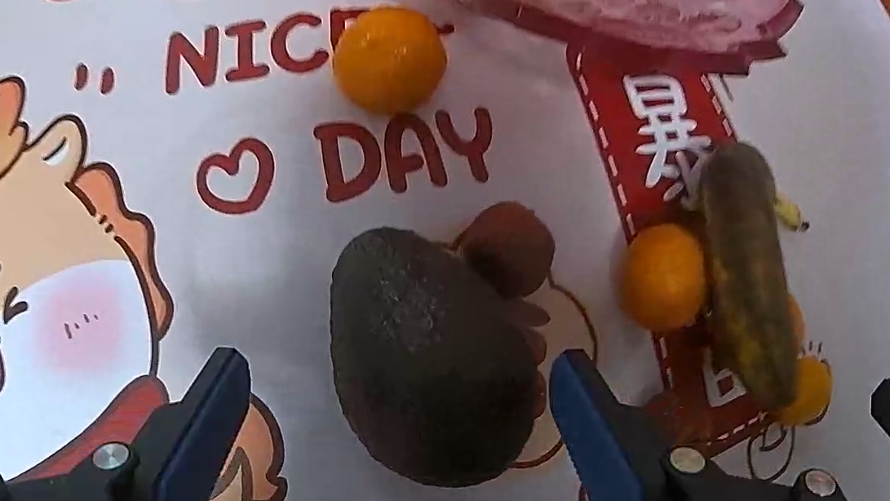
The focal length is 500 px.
> Tell me how wide the dark avocado at [435, 379] is.
a) 3 in b) 2 in
b
> how far between the dark avocado at [435, 379] and the orange at [389, 63]
a) 2 in b) 4 in
b
> Depth estimate for the orange at [389, 63], please.
a) 3 in b) 7 in
b
> Give the depth of the dark avocado at [435, 379] relative to the camera.
a) 2 in b) 7 in c) 3 in d) 5 in
d
